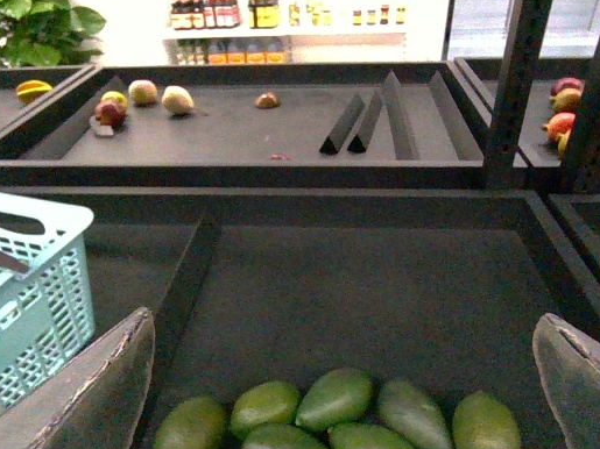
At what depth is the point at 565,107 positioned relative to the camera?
1.191 m

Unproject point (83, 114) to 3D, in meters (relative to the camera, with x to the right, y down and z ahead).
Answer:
(-0.625, -0.318, 1.339)

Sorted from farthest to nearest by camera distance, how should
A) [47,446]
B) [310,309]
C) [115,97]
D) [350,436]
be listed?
[115,97] → [310,309] → [350,436] → [47,446]

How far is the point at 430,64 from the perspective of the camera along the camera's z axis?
149.0 cm

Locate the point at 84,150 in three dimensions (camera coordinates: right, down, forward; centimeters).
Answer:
(-53.8, -18.5, 115.9)

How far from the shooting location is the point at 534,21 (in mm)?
672

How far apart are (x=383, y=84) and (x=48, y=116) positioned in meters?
0.992

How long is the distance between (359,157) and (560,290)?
0.548 meters

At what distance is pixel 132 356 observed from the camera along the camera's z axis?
88 millimetres

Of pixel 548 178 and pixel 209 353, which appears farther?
pixel 548 178

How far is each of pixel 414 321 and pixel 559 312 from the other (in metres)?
0.213

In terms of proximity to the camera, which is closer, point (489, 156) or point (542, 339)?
point (542, 339)

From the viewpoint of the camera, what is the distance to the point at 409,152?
1.053 metres

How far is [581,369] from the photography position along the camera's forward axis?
84mm

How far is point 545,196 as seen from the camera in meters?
0.865

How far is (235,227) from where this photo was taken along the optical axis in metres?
0.860

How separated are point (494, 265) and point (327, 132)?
24.09 inches

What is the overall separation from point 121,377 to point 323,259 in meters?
0.694

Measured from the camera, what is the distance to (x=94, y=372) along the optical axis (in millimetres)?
77

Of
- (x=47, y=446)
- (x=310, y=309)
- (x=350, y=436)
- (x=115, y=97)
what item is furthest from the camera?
(x=115, y=97)

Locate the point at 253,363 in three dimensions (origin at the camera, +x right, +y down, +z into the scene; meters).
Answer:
(-0.059, 0.177, 0.591)

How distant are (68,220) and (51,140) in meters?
0.783

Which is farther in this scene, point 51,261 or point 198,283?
point 198,283
